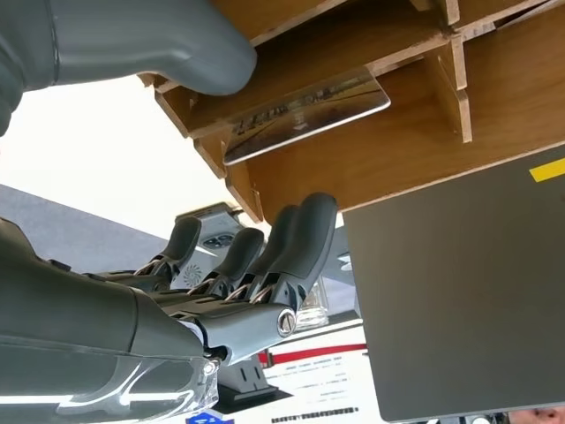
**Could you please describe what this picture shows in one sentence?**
A dark grey robotic hand with several fingers reaches near a brown wooden slotted structure holding a thin glossy card-like item, with a large flat grey panel to the right and a bright ceiling behind.

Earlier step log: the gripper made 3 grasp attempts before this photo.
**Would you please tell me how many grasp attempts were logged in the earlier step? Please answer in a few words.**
3 grasp attempts

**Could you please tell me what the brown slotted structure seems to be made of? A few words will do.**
Wood or fibreboard

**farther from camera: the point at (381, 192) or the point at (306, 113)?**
That would be the point at (381, 192).

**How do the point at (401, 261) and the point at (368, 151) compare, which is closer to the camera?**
The point at (368, 151), by the look of it.

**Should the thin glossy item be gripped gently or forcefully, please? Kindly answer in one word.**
Gently

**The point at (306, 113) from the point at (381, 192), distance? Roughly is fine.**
Approximately 0.06 meters.

